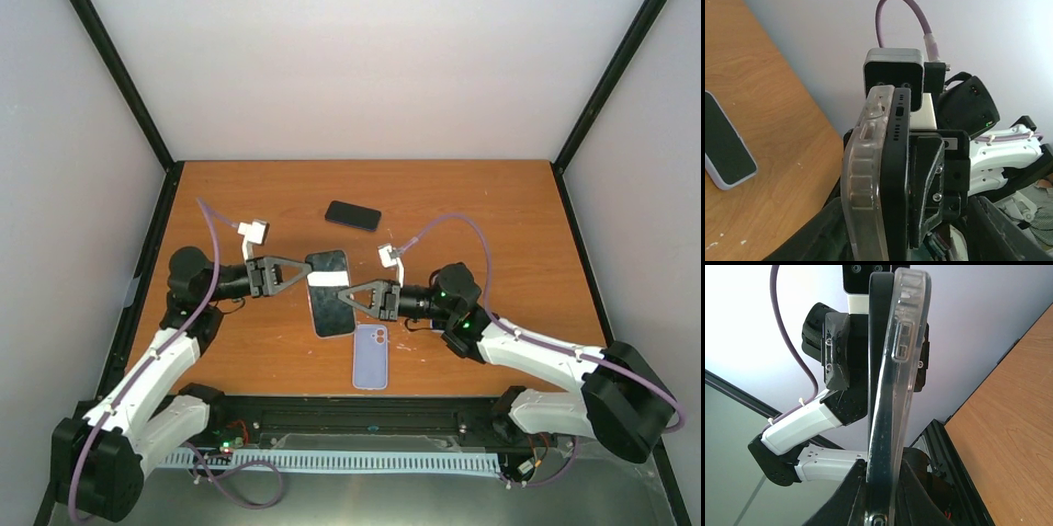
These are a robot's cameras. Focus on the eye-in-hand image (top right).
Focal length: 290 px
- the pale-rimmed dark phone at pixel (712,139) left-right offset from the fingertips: 277 millimeters left
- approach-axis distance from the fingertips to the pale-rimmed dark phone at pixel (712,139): 274 millimeters
